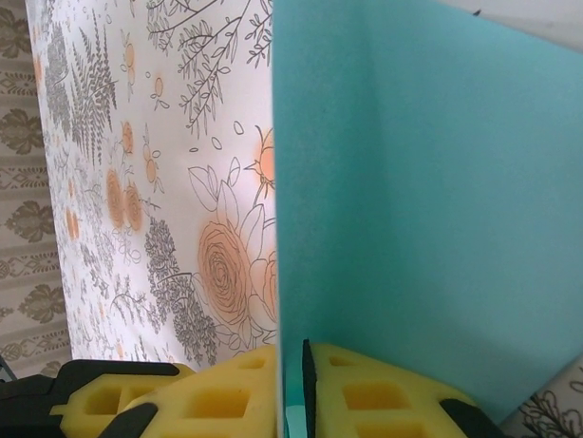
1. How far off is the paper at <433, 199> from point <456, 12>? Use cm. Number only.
3.1
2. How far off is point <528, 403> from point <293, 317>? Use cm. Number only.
4.9
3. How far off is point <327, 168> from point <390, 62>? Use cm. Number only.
2.5
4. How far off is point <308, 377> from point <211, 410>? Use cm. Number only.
2.0
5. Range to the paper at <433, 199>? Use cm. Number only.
6.7
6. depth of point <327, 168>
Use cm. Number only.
8.2
